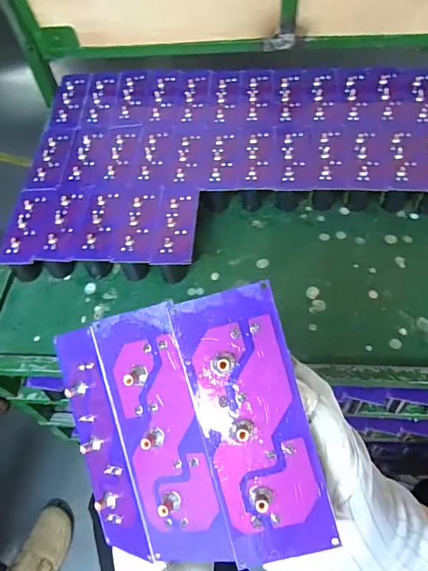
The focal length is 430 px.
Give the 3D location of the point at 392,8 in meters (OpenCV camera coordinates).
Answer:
(0.267, -0.416, 0.640)

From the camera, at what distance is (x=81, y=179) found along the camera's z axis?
2.145 ft

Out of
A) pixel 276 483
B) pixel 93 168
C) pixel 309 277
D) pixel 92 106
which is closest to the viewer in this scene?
pixel 276 483

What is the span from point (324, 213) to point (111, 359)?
1.628ft

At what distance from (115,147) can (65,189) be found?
0.112m

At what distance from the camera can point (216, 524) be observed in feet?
0.729

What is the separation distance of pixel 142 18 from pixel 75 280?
0.431m

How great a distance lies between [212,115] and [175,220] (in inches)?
9.30

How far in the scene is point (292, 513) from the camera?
216 millimetres

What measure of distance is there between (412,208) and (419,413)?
0.301 m

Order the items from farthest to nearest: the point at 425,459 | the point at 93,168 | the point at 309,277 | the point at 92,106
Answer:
the point at 425,459, the point at 92,106, the point at 93,168, the point at 309,277

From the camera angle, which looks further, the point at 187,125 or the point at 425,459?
the point at 425,459

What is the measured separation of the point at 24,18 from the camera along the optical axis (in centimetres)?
68.8

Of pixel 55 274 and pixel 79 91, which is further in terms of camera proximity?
pixel 79 91

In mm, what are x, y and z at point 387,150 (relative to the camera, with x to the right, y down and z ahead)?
(263, -206, 649)

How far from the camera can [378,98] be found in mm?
705

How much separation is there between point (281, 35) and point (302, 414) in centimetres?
67.3

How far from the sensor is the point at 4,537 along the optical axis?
1.129 meters

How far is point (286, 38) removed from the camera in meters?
0.696

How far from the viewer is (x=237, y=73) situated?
762 millimetres

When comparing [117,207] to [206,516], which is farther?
[117,207]

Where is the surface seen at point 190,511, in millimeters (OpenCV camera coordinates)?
(-12, 121, 228)

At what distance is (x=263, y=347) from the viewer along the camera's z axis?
0.710 ft
